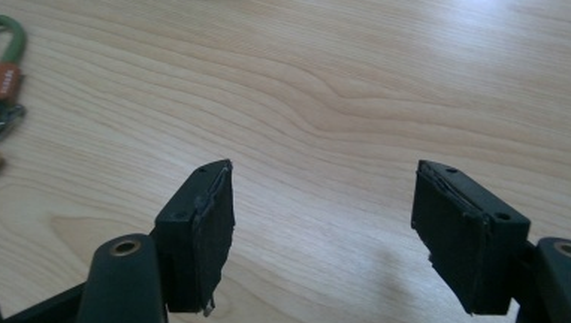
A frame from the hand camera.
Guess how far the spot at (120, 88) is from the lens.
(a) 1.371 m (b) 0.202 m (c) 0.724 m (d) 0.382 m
b
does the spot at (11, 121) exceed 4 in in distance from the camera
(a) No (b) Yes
b
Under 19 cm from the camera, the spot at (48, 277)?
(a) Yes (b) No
a
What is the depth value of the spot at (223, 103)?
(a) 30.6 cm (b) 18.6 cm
b
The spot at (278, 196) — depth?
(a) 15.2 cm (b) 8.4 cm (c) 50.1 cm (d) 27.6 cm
a
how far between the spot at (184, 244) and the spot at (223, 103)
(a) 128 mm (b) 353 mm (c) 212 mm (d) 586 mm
a
